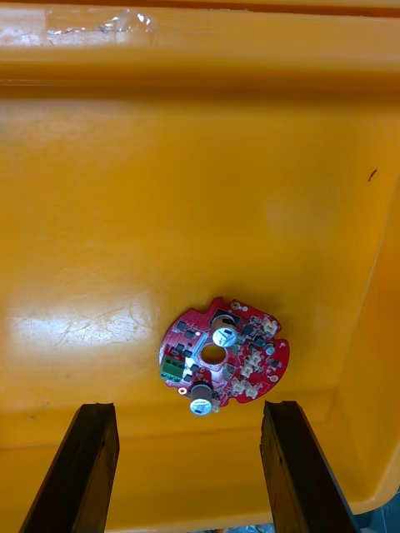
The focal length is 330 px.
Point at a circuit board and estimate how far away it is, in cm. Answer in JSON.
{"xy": [253, 358], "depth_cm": 22.3}
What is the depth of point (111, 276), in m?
0.204
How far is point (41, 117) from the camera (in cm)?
16.1
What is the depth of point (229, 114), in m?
0.170
